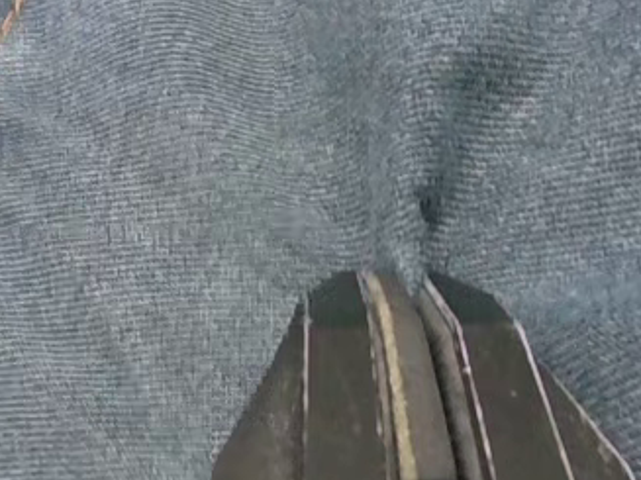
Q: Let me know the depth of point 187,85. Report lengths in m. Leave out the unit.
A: 0.112
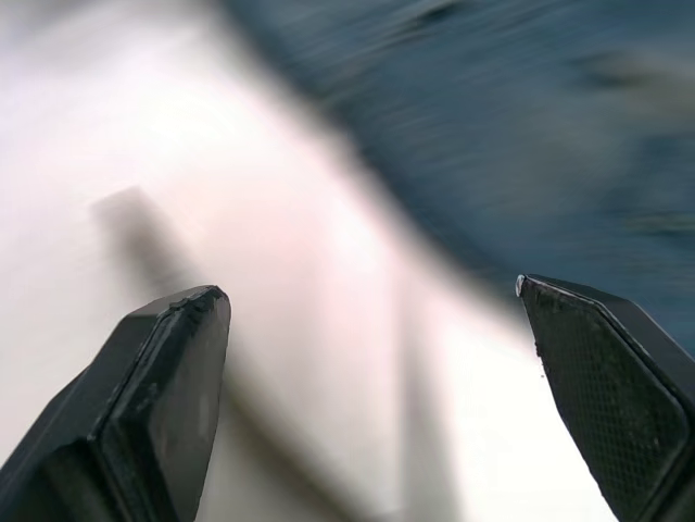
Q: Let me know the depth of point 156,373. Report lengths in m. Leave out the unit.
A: 0.062
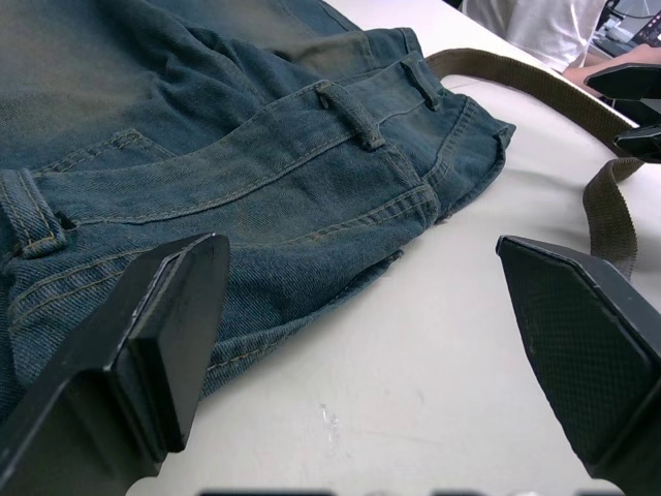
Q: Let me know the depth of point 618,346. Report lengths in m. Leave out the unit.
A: 0.061
